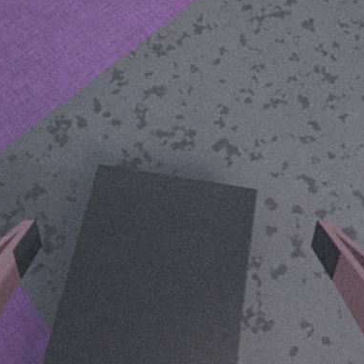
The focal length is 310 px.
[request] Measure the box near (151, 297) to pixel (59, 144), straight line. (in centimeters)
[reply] 10.9 centimetres
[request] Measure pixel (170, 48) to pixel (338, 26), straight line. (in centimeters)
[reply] 10.6 centimetres
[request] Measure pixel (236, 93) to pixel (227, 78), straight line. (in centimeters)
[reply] 1.1 centimetres
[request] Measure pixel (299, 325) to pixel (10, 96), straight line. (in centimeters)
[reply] 20.8 centimetres
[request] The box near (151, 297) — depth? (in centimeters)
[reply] 11.9 centimetres
